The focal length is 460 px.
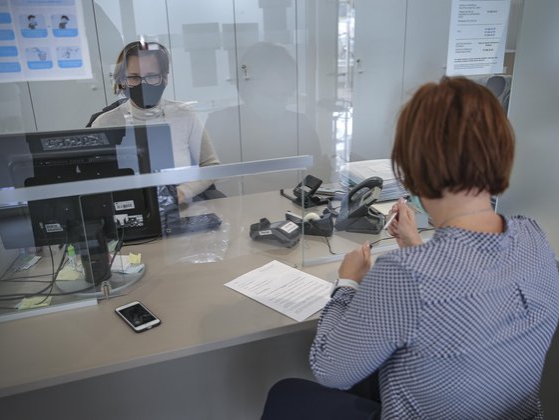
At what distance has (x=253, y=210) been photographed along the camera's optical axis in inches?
70.8

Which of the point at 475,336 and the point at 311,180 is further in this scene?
the point at 311,180

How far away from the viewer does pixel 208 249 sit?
164 cm

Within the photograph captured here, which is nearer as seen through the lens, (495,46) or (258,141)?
(495,46)

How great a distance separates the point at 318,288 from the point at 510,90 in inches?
40.4

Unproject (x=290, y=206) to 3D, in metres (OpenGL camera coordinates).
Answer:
(0.05, 0.01, -1.84)

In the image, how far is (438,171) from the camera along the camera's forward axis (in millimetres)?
865

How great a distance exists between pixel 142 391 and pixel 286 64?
2.04m

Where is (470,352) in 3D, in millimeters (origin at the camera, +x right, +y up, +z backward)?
(351, -261, -826)

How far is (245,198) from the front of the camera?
5.81ft

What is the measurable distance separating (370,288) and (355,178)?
1105 millimetres

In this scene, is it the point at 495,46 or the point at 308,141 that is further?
the point at 308,141

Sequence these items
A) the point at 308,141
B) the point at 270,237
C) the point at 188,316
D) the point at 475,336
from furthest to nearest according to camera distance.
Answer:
the point at 308,141 > the point at 270,237 > the point at 188,316 > the point at 475,336

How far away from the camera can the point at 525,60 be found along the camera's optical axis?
5.13ft

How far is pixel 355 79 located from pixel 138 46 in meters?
1.42

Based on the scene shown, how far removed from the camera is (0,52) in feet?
5.42

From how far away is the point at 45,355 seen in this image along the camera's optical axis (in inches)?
44.1

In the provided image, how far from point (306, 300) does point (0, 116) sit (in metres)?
1.43

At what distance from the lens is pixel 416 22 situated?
7.56 ft

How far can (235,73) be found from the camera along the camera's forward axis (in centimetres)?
280

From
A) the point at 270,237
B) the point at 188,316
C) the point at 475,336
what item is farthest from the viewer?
the point at 270,237

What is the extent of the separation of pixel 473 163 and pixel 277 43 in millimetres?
2180

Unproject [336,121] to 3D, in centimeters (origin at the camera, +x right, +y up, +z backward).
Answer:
(31, 48, -247)
